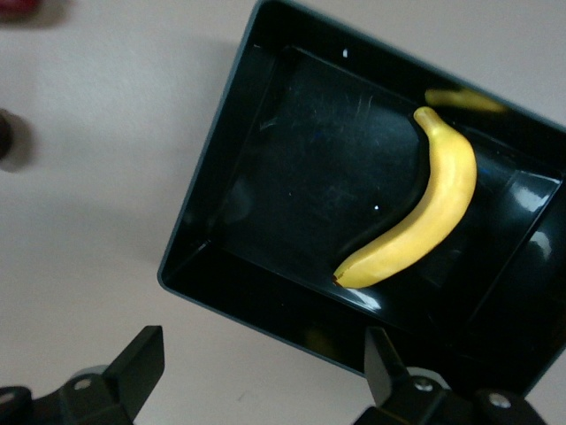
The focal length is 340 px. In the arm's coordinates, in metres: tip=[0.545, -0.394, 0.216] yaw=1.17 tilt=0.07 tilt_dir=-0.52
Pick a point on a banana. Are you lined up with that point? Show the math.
Banana: pixel (395, 250)
Going straight down, the gripper lands at: (278, 240)
Error right in the image ≈ 0.118 m
Error up in the image ≈ -0.002 m
Image right, in the arm's axes = (cos(yaw), sin(yaw)) = (cos(1.17), sin(1.17)) = (0.390, 0.921)
Image up, in the arm's axes = (-sin(yaw), cos(yaw)) = (-0.921, 0.390)
Move = error right × image right + error up × image up = 0.118 × (0.390, 0.921) + (-0.002) × (-0.921, 0.390) = (0.048, 0.108) m
Target = tip + move = (0.545, -0.394) + (0.048, 0.108) = (0.593, -0.286) m
Length of the move = √(0.048² + 0.108²) = 0.118 m
Lined up (within 0.02 m)? 0.118 ≥ 0.02, so no
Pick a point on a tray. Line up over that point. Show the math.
Tray: pixel (313, 164)
Going straight down, the gripper lands at: (278, 240)
Error right in the image ≈ 0.040 m
Error up in the image ≈ 0.083 m
Image right, in the arm's axes = (cos(yaw), sin(yaw)) = (cos(1.17), sin(1.17)) = (0.390, 0.921)
Image up, in the arm's axes = (-sin(yaw), cos(yaw)) = (-0.921, 0.390)
Move = error right × image right + error up × image up = 0.040 × (0.390, 0.921) + 0.083 × (-0.921, 0.390) = (-0.061, 0.069) m
Target = tip + move = (0.545, -0.394) + (-0.061, 0.069) = (0.484, -0.325) m
Length of the move = √((-0.061)² + 0.069²) = 0.092 m
Lined up before moving (within 0.02 m)? 0.092 ≥ 0.02, so no
